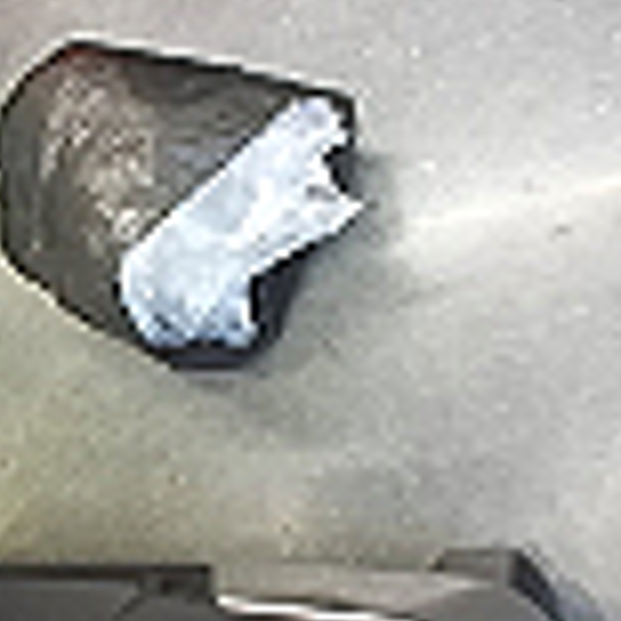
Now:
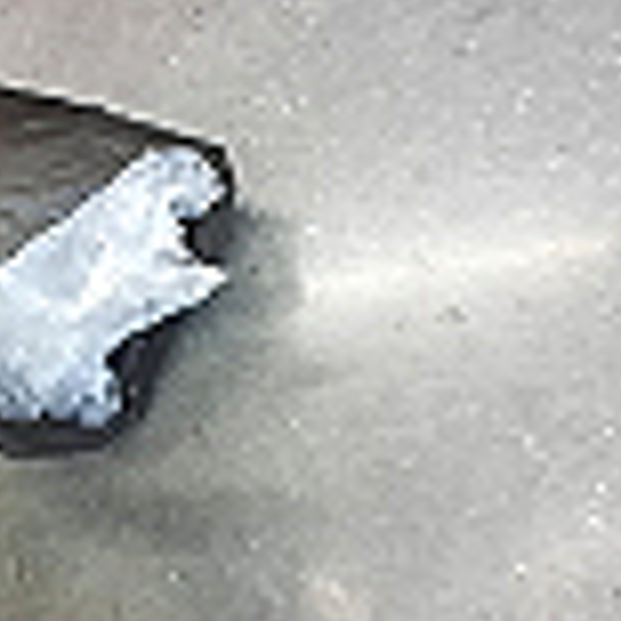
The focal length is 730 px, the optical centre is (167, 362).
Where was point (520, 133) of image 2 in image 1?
[617, 67]
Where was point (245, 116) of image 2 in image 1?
[358, 67]
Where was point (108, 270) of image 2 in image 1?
[265, 206]
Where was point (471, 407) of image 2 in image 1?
[579, 308]
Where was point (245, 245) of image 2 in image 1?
[362, 182]
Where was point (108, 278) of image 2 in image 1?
[265, 213]
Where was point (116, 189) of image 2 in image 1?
[270, 136]
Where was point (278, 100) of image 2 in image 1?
[387, 50]
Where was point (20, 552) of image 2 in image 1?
[170, 460]
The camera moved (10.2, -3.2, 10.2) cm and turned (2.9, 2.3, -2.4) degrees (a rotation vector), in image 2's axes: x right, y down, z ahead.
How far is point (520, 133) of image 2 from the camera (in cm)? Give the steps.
Same point in image 1: (617, 67)
Lens distortion: small
Corrected for the turn = (617, 67) rotated by (-2.9, -2.3, 2.4) degrees = (581, 133)
Disparity in x = 581 - 520 = 61 px
Pixels from centre = 581 - 167 = 414 px
Depth = (focal length * move right - pixels from centre * move ahead) / disparity = (730 * 10.2 - 414 * 10.2) / 61 = (7446 - 4222.8) / 61 = 3223.2 / 61 = 52.8 cm
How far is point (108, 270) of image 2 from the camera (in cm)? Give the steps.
Same point in image 1: (265, 206)
Lens distortion: small
Corrected for the turn = (265, 206) rotated by (-2.9, -2.3, 2.4) degrees = (240, 248)
Disparity in x = 240 - 108 = 132 px
Pixels from centre = 240 - 167 = 73 px
Depth = (focal length * move right - pixels from centre * move ahead) / disparity = (730 * 10.2 - 73 * 10.2) / 132 = (7446 - 744.6) / 132 = 6701.4 / 132 = 50.8 cm
